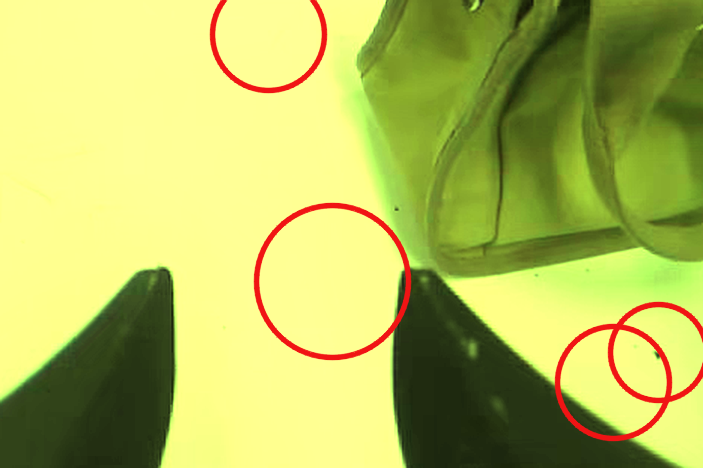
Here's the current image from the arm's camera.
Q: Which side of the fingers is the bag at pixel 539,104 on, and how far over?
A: 12.2 cm to the right
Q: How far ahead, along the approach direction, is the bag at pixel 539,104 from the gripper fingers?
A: Approx. 22.7 cm
